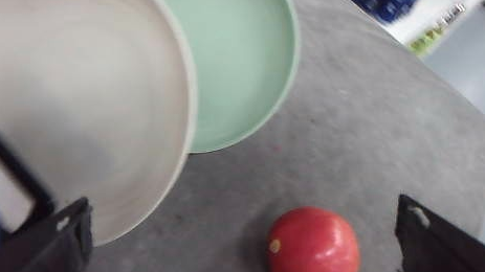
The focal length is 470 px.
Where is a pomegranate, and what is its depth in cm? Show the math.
Location: (313, 254)
Opposite edges: (266, 254), (359, 254)
Apparent size = 359 - 266 = 93 px
Actual size ≈ 8.2 cm
Distance = focal length · actual size / apparent size = 470 · 8.2 / 93 = 41.4 cm
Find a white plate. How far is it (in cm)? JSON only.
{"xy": [73, 92], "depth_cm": 36.7}
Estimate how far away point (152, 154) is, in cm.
34.2
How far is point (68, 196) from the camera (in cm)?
35.8
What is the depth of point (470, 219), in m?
0.637
